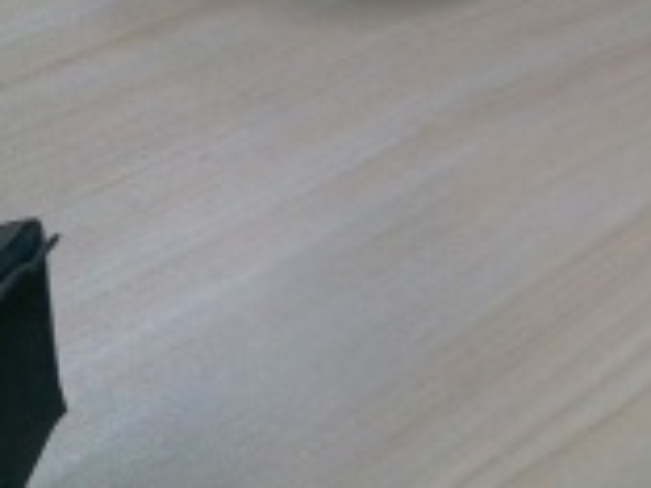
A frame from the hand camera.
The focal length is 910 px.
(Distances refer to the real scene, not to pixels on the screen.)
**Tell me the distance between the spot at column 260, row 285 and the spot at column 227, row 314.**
0.8 centimeters

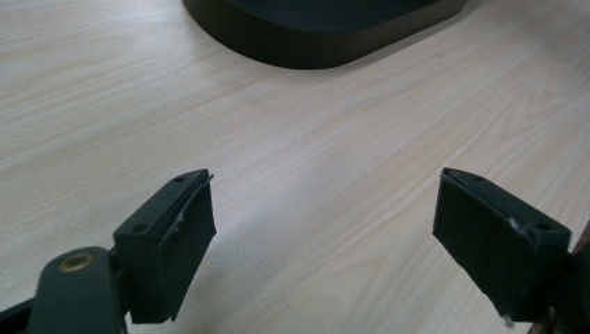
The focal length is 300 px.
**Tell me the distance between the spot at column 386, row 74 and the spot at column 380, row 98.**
2.5 centimeters

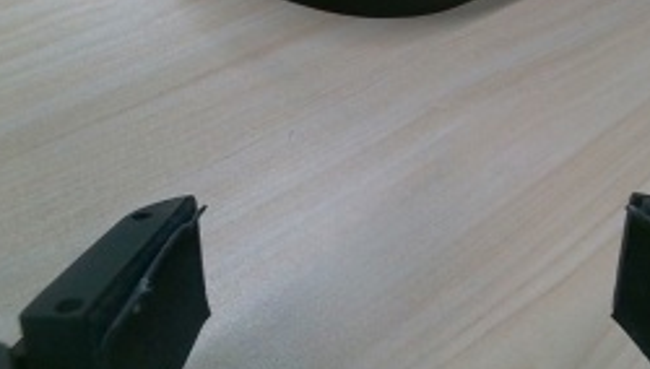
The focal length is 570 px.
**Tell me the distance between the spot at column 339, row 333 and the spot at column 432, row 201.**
4.9 centimeters

